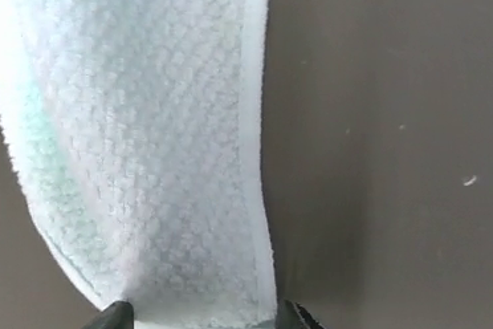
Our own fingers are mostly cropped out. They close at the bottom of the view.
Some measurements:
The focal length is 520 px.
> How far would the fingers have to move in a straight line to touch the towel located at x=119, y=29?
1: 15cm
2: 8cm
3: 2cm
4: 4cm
2
